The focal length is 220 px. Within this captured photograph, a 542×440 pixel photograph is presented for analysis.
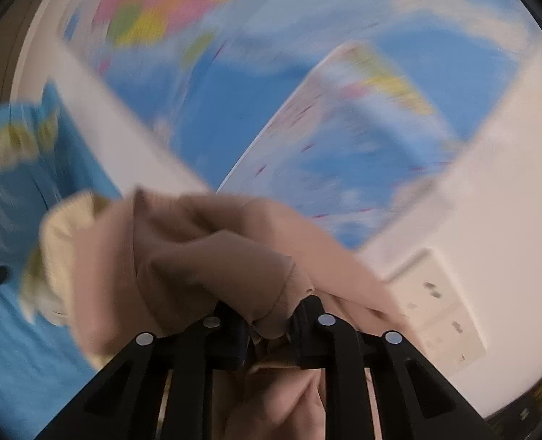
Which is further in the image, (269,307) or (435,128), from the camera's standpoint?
(435,128)

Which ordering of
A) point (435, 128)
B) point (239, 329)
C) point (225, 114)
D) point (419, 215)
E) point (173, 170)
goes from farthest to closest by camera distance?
point (173, 170) > point (225, 114) > point (419, 215) > point (435, 128) > point (239, 329)

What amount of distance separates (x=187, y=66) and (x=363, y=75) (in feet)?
0.536

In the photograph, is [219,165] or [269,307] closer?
[269,307]

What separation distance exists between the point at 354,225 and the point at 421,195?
0.205ft

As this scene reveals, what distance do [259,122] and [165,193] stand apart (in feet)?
0.427

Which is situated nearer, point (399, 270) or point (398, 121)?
point (398, 121)

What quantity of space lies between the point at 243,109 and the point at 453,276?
9.56 inches

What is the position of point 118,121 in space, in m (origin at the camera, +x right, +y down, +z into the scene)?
(-0.198, -0.130, 0.222)

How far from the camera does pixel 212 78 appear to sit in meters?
0.172

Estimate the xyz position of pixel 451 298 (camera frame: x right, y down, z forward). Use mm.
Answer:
(175, 74, 154)

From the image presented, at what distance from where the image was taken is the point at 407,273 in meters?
0.167

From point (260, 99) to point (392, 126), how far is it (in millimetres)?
107

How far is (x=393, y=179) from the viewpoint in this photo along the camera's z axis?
153mm

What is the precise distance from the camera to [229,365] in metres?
0.065

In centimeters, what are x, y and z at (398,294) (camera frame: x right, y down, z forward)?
(11.9, 6.9, 17.6)

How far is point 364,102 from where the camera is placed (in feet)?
0.466

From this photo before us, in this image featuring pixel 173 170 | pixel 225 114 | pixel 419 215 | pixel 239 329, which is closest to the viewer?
pixel 239 329

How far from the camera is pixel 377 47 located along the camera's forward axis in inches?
4.79

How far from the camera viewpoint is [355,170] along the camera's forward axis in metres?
0.162

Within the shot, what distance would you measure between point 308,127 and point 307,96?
26 mm

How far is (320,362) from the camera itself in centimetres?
6.6

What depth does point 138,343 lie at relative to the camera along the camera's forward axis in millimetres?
61
